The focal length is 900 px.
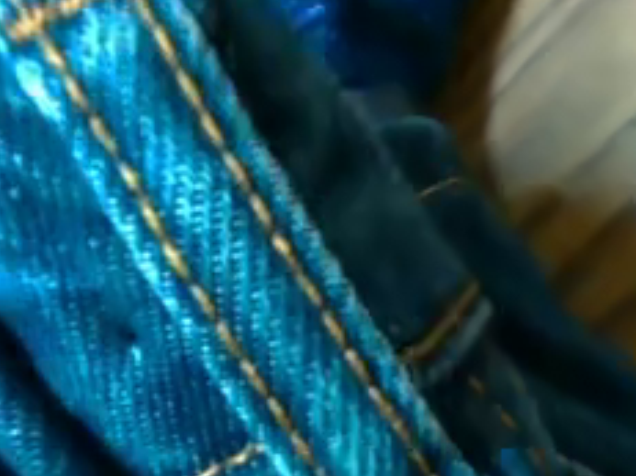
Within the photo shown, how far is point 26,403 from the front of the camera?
86mm

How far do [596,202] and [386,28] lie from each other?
44 mm

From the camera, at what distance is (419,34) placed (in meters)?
0.15

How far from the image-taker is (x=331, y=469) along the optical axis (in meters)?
0.08

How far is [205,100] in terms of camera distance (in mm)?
78

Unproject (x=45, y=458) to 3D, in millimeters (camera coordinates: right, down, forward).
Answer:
(-24, 20, 84)

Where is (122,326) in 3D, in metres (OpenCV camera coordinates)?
(-0.017, 0.008, 0.082)

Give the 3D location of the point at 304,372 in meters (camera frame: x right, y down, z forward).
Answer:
(-0.001, 0.012, 0.078)

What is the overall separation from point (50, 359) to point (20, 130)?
2.0 cm

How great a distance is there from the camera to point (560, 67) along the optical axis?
5.44 inches

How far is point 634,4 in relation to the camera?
0.13 metres

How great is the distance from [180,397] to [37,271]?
17mm

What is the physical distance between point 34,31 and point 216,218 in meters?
0.02

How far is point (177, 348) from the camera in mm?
80

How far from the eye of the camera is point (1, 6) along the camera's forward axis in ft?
0.26

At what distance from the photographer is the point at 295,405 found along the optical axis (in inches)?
3.07
